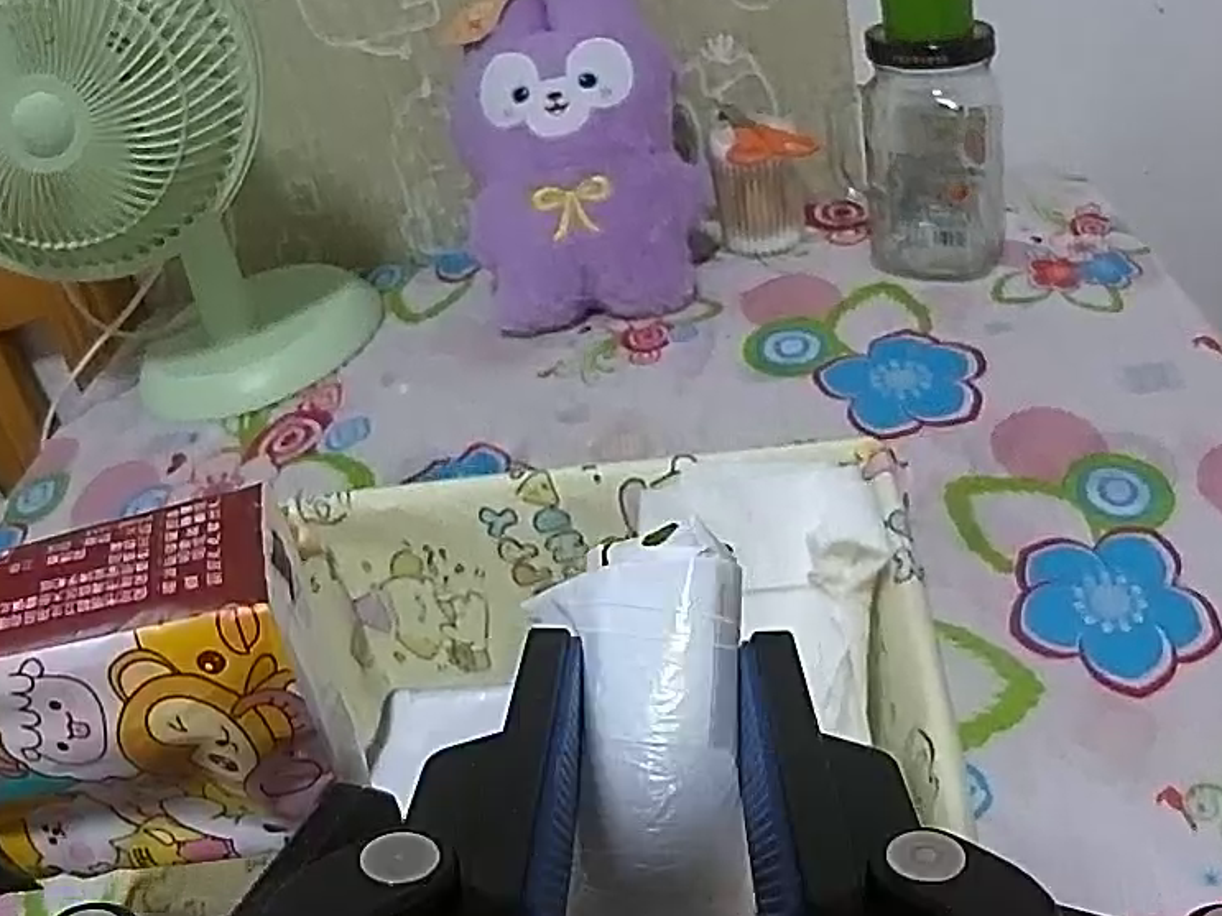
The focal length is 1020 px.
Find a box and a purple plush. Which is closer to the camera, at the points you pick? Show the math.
Box: at (83, 703), depth ≈ 9.7 cm
Purple plush: at (584, 212), depth ≈ 56.7 cm
Comparison: 9.7 < 56.7
Answer: box
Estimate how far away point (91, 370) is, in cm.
72.2
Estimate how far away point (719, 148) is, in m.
0.614
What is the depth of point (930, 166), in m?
0.540
